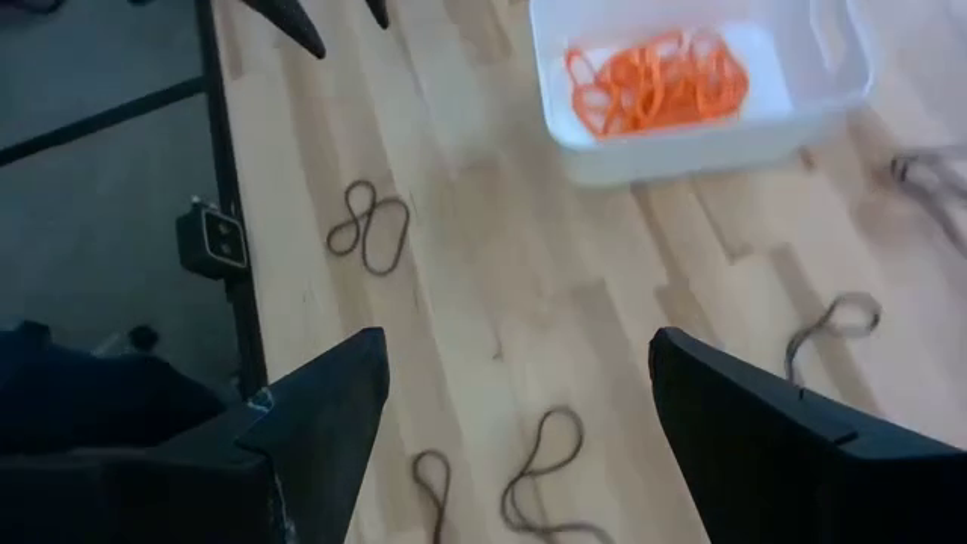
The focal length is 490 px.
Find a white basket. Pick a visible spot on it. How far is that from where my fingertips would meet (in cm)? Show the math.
Where the fingertips would meet: at (529, 354), depth ≈ 10.9 cm
White basket: at (797, 38), depth ≈ 35.6 cm
Forward = object depth − fingertip depth = 35.6 − 10.9 = 24.7 cm
Right of the fingertips ≈ 22.1 cm
Down from the fingertips ≈ -18.8 cm
Straight-line distance = √(forward² + right² + down²) = √(24.7² + 22.1² + (-18.8)²) = 38.1 cm
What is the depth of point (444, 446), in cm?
35.3
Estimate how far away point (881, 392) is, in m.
0.312
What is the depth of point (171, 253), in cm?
144.0
